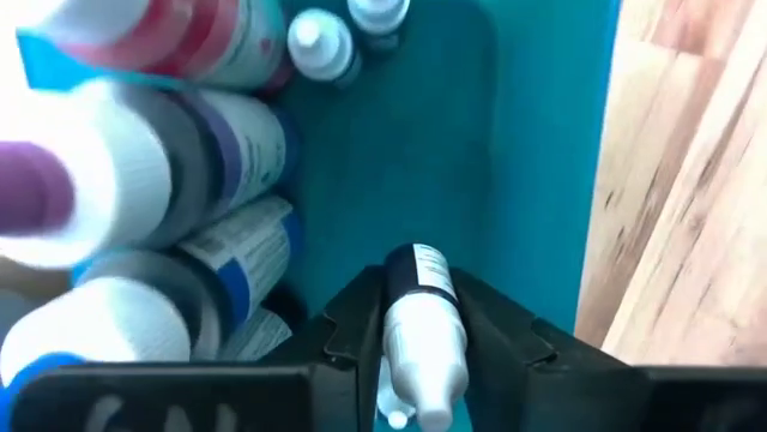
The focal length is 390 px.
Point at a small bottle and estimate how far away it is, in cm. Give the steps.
Pixel: (424, 334)
Edges: (384, 340), (466, 335)
Size in the image = √((466 − 384)² + (340 − 335)²) = 82 px
True size ≈ 1.6 cm
Distance = focal length × true size ÷ size in the image = 390 × 1.6 ÷ 82 = 7.6 cm
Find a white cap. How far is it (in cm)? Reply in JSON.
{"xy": [113, 322], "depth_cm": 6.6}
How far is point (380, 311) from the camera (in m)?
0.083
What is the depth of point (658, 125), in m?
0.142
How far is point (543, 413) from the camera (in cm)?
5.7
